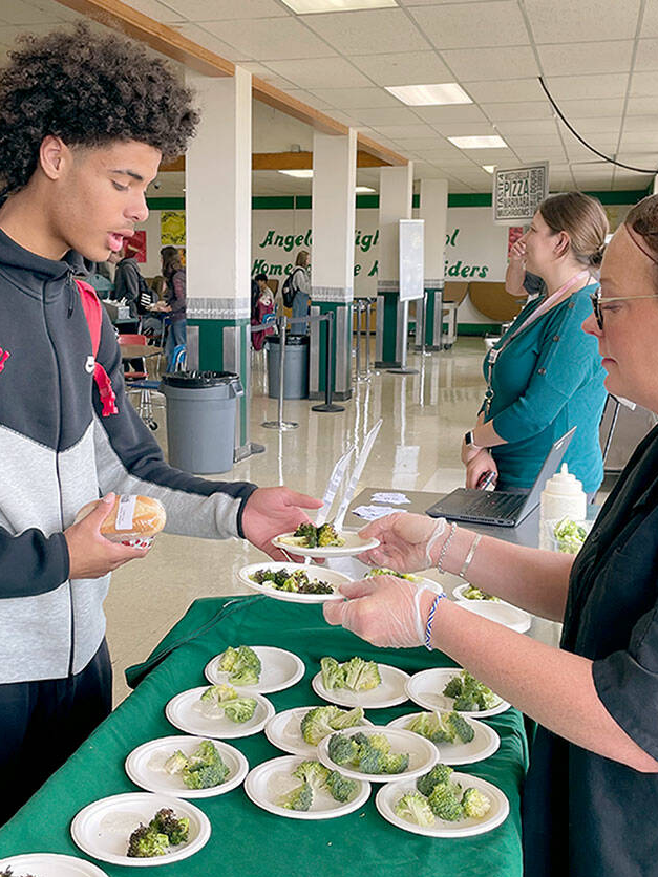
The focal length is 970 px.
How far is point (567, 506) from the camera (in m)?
2.334
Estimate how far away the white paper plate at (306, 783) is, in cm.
136.2
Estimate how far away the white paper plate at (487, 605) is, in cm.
206.1
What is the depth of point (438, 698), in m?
1.722
